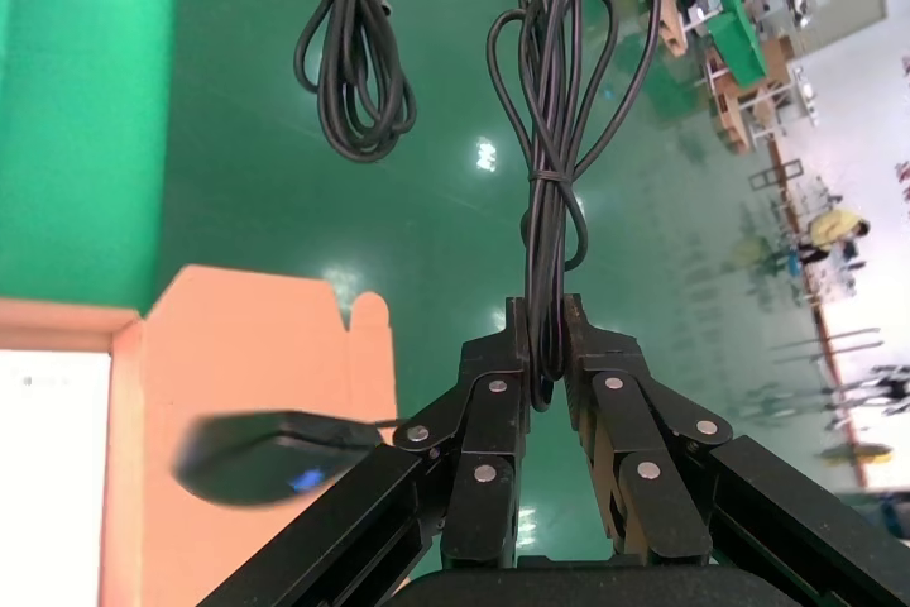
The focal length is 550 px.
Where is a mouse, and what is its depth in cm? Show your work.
Pixel: (268, 458)
Endpoints: (288, 410), (288, 502)
Size in pixels = 502 - 410 = 92 px
True size ≈ 7.7 cm
Distance = focal length · true size / size in pixels = 550 · 7.7 / 92 = 46.0 cm
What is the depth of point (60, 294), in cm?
40.7
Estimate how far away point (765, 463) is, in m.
0.09
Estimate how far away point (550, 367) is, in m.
0.15
